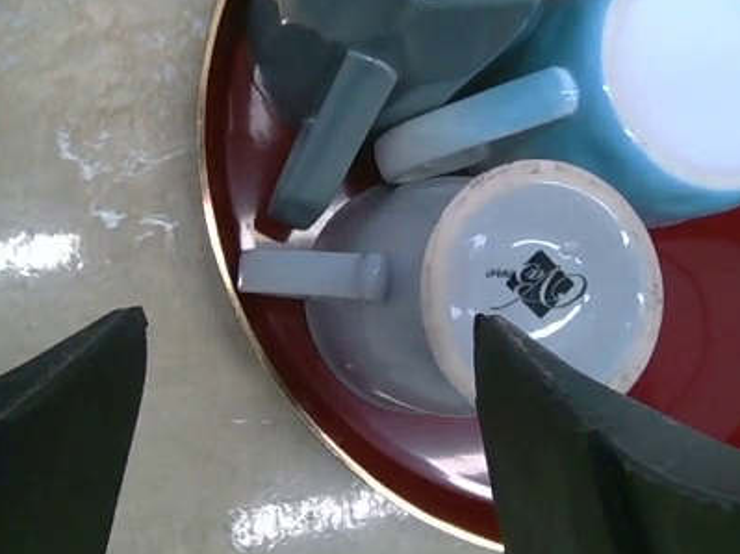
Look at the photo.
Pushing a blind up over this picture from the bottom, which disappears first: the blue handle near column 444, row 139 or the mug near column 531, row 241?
the mug
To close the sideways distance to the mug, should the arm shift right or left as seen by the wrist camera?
right
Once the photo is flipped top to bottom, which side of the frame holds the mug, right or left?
right
